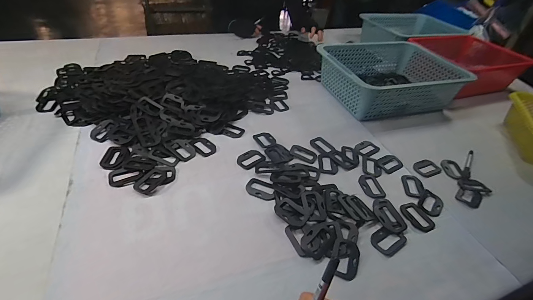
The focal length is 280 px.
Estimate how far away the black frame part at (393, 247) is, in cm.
48.2
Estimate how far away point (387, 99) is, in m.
0.83
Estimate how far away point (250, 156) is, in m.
0.61
